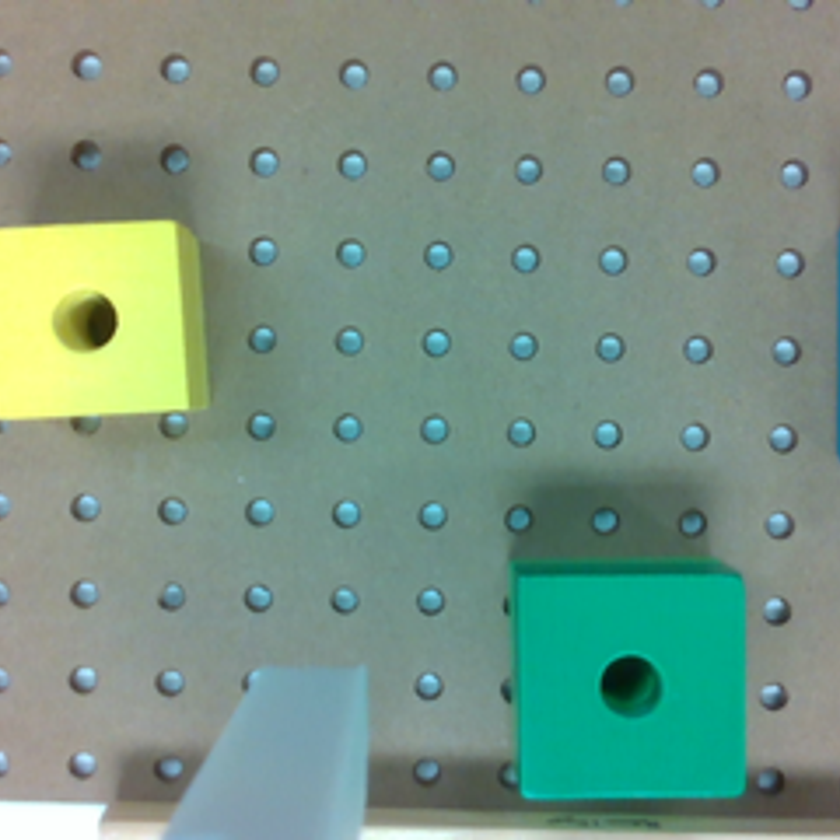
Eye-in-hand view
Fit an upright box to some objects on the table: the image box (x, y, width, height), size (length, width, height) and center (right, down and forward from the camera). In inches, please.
- green block: [511, 560, 235, 242]; [2.3, 2.3, 1.2]; [2.1, 2.6, 11.5] in

